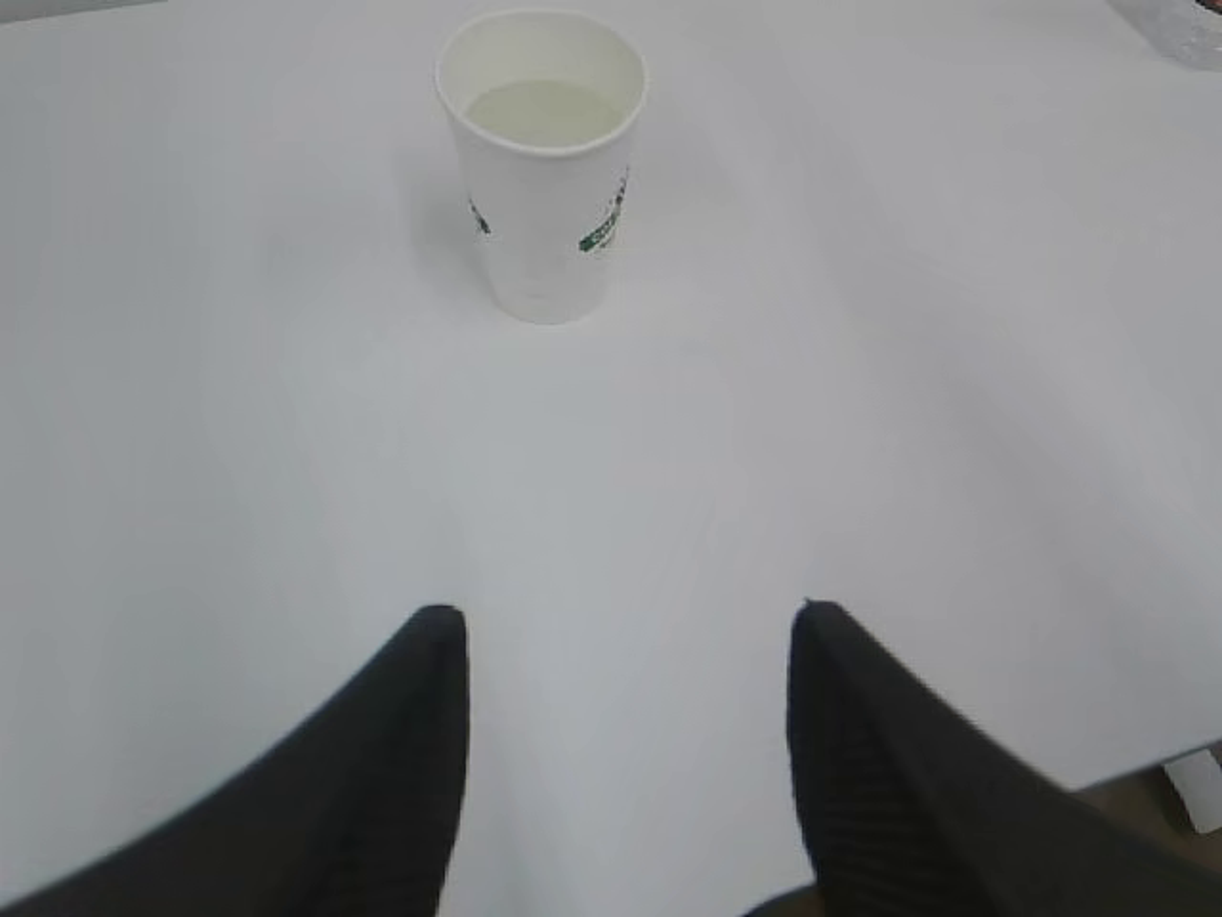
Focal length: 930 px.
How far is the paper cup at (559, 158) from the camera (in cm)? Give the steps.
True span ≈ 6.4 cm
Edges: (465, 184), (634, 139)
Apparent span = √((634 − 465)² + (184 − 139)²) = 175 px
Depth = focal length × true span / apparent span = 930 × 6.4 / 175 = 34.0 cm
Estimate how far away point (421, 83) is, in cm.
47.6
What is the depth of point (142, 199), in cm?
42.0
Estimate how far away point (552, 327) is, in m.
0.40
